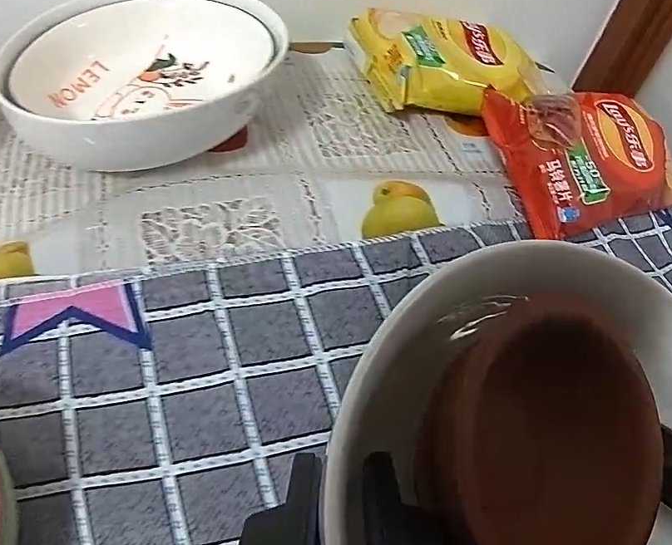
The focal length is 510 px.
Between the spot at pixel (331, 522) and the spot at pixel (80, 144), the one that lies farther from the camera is the spot at pixel (80, 144).
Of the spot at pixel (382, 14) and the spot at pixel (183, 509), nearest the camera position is the spot at pixel (183, 509).
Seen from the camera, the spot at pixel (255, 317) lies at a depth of ten inches.
